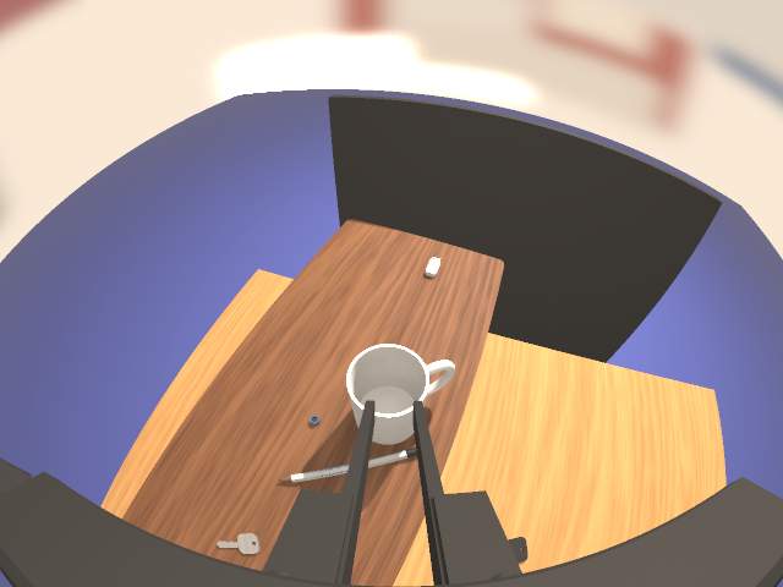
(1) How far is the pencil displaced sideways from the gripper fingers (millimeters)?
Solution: Approximately 48mm to the left.
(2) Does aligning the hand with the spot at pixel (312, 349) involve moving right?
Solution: nope
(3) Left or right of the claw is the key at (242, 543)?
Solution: Left, that's it.
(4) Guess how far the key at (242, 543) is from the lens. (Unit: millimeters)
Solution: It's 210mm away.
